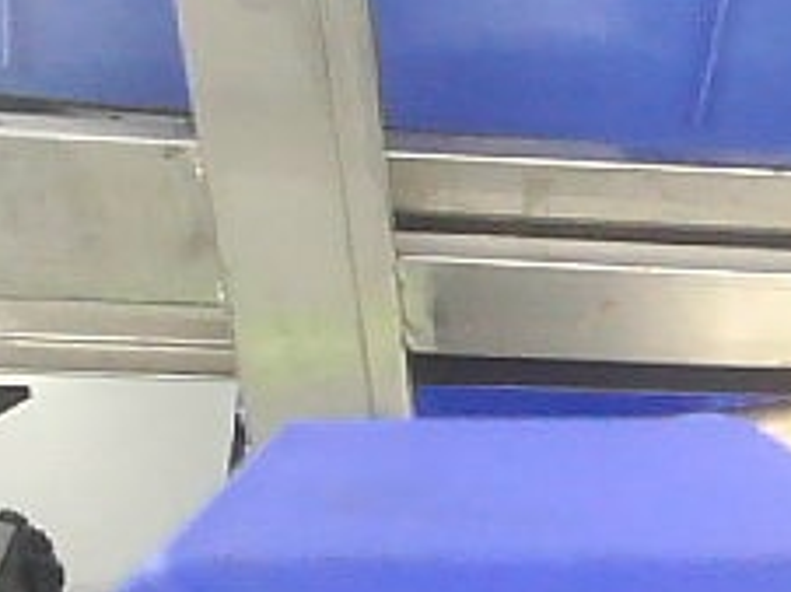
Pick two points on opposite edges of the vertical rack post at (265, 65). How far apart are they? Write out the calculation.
Real size ≈ 6.2 cm
Endpoints: (190, 76), (371, 51)
Apparent size = √((371 − 190)² + (76 − 51)²) = 183 px
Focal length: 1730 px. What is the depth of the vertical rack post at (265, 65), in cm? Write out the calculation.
Depth = focal length × real size ÷ apparent size = 1730 × 6.2 ÷ 183 = 58.6 cm
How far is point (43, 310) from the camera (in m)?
0.685
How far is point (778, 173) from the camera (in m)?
0.686
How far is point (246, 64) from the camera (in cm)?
59.5
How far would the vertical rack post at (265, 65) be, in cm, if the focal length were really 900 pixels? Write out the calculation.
Depth = focal length × real size ÷ apparent size = 900 × 6.2 ÷ 183 = 30.5 cm
